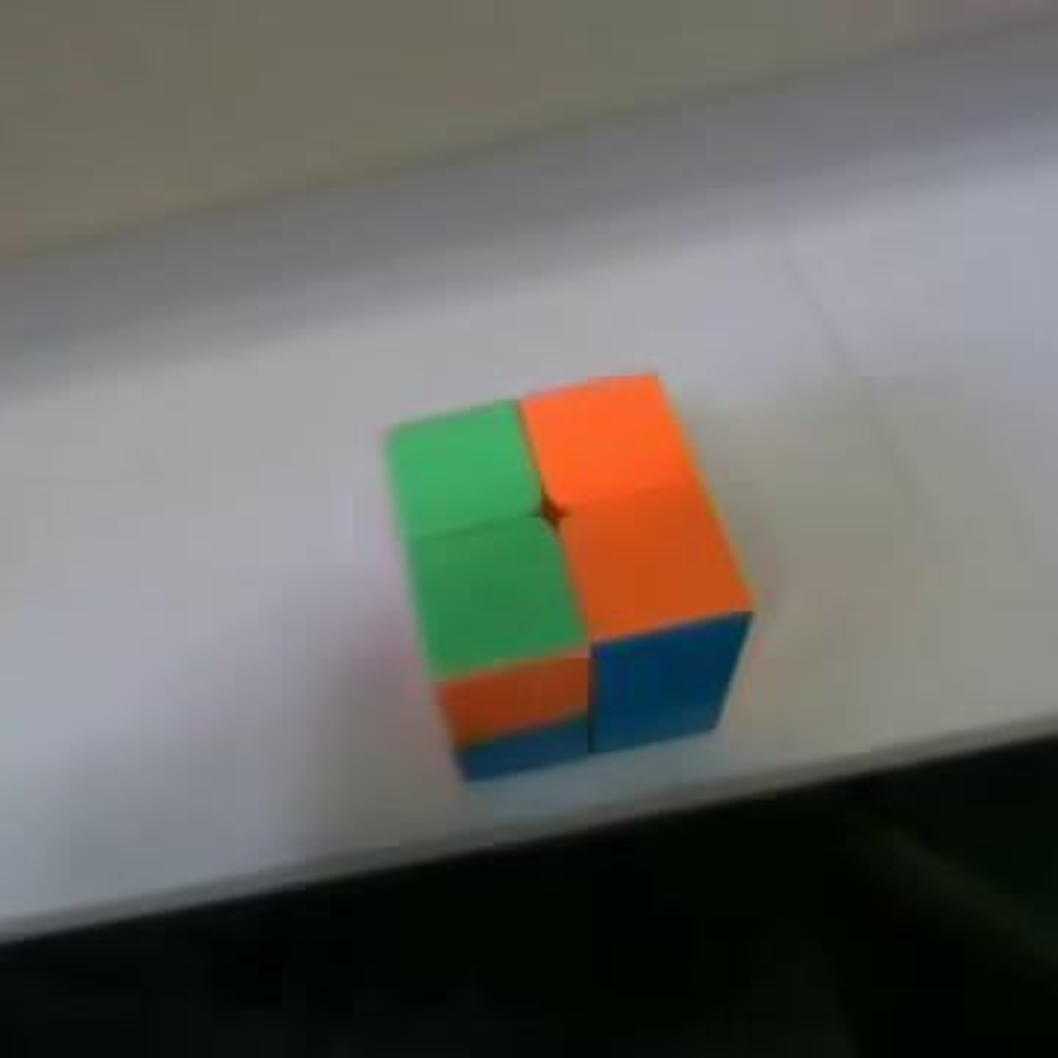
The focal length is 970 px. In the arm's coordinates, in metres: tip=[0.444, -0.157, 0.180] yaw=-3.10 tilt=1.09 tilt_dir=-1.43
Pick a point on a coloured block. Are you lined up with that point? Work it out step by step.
Coloured block: pixel (462, 471)
Going straight down, the gripper lands at: (482, 987)
Gap right in the picture ≈ 0.004 m
Gap up in the picture ≈ 0.075 m
Picture right, in the arm's axes = (cos(yaw), sin(yaw)) = (cos(-3.10), sin(-3.10)) = (-0.999, -0.042)
Picture up, in the arm's axes = (-sin(yaw), cos(yaw)) = (0.042, -0.999)
Move = gap right × picture right + gap up × picture up = 0.004 × (-0.999, -0.042) + 0.075 × (0.042, -0.999) = (-0.001, -0.075) m
Target = tip + move = (0.444, -0.157) + (-0.001, -0.075) = (0.443, -0.232) m
Distance to move = √((-0.001)² + (-0.075)²) = 0.075 m
Lined up (within 0.02 m)? 0.075 ≥ 0.02, so no
